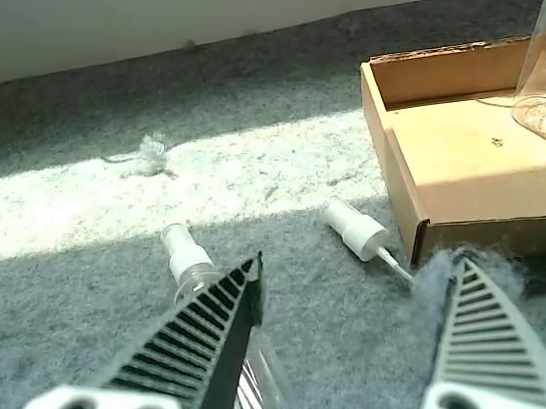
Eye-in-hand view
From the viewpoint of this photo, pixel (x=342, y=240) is 27.1 centimeters away.
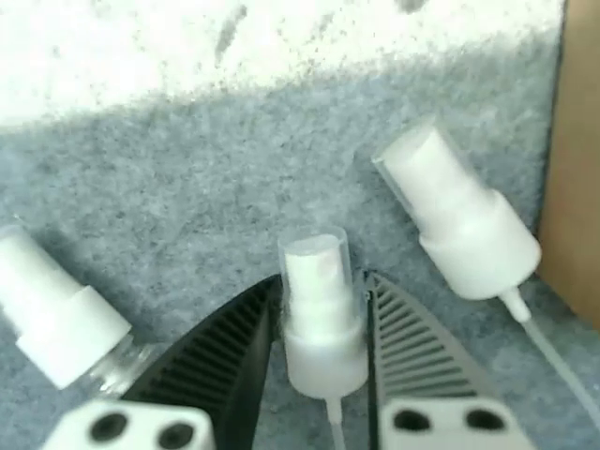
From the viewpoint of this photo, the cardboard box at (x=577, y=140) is 11.7 centimeters away.
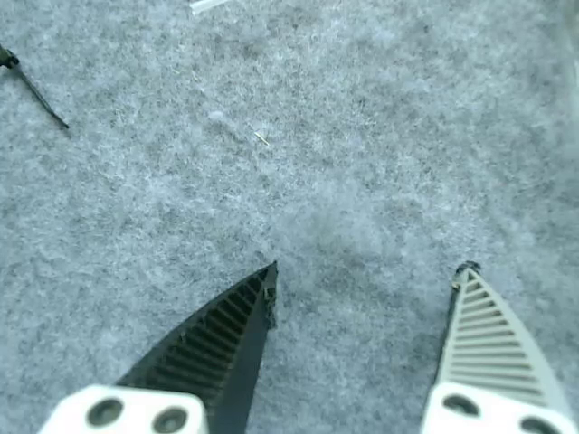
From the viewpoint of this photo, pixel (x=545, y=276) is 12.4 centimeters away.
